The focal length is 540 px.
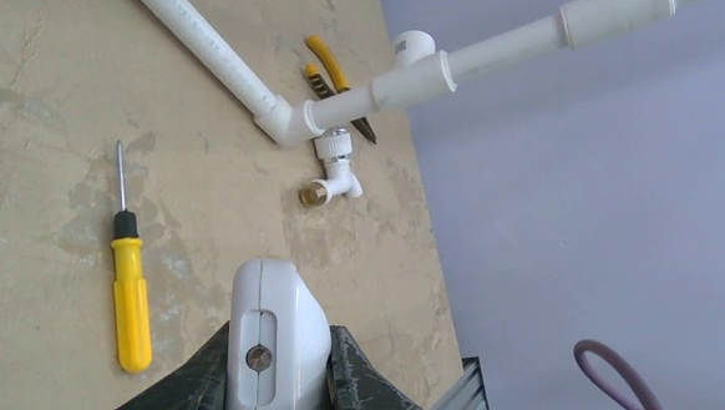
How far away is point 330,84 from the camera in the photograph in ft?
2.125

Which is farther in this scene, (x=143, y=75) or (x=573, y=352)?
(x=573, y=352)

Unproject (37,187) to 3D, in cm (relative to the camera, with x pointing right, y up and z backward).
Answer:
(-18.5, 1.0, -29.1)

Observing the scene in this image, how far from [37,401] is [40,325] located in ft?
0.131

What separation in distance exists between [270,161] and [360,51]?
0.313 meters

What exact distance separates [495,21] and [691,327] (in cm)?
51.8

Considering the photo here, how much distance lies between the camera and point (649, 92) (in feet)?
2.518

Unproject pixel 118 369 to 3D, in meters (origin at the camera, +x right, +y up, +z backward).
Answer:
(-0.148, -0.100, -0.307)

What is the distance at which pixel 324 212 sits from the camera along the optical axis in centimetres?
56.6

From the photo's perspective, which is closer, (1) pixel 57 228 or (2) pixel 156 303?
(1) pixel 57 228

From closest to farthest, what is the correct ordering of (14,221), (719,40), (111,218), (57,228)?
(14,221), (57,228), (111,218), (719,40)

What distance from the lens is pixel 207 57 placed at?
431 mm

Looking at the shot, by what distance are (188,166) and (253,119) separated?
0.341 feet

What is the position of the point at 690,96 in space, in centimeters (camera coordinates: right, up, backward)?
(42.8, 14.0, -74.7)

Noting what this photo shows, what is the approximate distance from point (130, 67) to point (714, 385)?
32.03 inches

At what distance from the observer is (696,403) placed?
75.1 cm

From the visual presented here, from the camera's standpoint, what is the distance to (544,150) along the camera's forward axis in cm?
82.7

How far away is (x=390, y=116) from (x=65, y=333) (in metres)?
0.585

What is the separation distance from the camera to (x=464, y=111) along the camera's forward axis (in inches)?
34.63

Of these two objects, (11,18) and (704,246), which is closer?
(11,18)

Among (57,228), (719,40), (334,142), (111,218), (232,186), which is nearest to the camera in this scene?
(57,228)

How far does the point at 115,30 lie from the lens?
1.218ft

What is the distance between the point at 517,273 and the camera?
2.784 ft
